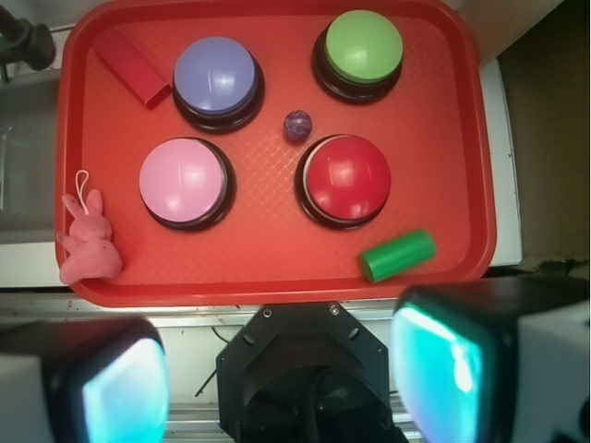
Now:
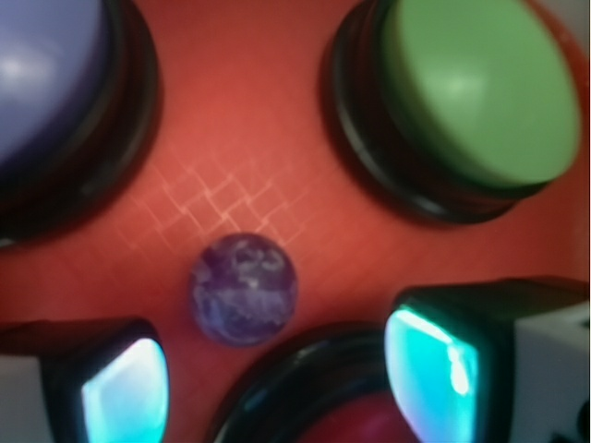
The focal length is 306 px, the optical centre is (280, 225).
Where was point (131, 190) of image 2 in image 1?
[263, 106]
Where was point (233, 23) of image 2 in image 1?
[281, 51]
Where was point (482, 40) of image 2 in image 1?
[354, 38]
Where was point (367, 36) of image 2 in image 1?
[321, 47]
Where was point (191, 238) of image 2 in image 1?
[281, 117]
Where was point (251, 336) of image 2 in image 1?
[300, 129]
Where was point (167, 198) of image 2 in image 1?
[273, 107]
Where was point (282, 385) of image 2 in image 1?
[311, 146]
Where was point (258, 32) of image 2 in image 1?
[289, 52]
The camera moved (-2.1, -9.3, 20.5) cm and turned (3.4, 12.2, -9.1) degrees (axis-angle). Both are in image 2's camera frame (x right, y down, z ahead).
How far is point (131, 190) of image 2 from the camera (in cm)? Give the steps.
Match in image 1: (263, 106)
Lens distortion: small
With the camera's turn undone = (263, 106) rotated by (-3.4, -12.2, 9.1) degrees = (215, 117)
Parallax in x = 215 - 131 = 84 px
Pixels from centre = 215 - 280 = -65 px
Depth = (focal length * move right - pixels from centre * move ahead) / parallax = (306 * (-2.1) - (-65) * 20.5) / 84 = (-642.6 - (-1332.5)) / 84 = 689.9 / 84 = 8.2 cm
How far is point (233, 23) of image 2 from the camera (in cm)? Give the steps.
Match in image 1: (281, 51)
Lens distortion: too large to triangulate
Depth by eye ~ 9.1 cm
